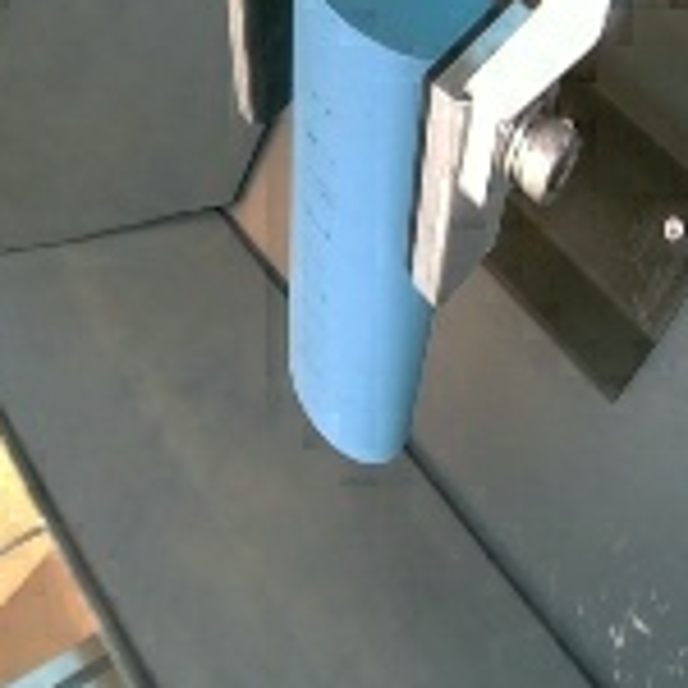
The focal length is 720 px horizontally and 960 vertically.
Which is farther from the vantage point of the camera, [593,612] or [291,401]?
[291,401]

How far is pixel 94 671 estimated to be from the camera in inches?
19.69

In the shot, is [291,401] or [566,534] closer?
[566,534]

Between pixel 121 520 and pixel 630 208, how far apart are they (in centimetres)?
36.1

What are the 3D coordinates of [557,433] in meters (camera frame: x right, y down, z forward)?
(0.135, 0.042, 0.458)

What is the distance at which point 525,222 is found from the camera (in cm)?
44.6

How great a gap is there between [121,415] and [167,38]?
0.209 meters

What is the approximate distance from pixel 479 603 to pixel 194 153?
323 mm

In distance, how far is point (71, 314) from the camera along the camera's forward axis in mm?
549

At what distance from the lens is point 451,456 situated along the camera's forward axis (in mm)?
497

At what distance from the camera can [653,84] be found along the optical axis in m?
0.410

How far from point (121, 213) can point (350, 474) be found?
245 mm

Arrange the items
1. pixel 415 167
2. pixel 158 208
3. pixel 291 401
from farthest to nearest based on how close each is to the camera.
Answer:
pixel 158 208 > pixel 291 401 > pixel 415 167

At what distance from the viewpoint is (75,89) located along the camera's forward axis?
0.524m

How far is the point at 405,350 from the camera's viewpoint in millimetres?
164

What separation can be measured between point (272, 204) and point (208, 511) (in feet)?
0.607

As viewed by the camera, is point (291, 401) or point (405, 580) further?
point (291, 401)

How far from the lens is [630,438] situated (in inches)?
17.15

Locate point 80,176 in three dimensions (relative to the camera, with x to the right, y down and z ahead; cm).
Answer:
(-20.8, -9.9, 55.4)

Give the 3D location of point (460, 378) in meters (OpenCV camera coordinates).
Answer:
(0.079, 0.017, 0.489)

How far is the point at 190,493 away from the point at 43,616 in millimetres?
366

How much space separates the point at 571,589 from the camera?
0.462 m

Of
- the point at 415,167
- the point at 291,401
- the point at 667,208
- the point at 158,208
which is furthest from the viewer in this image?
the point at 158,208
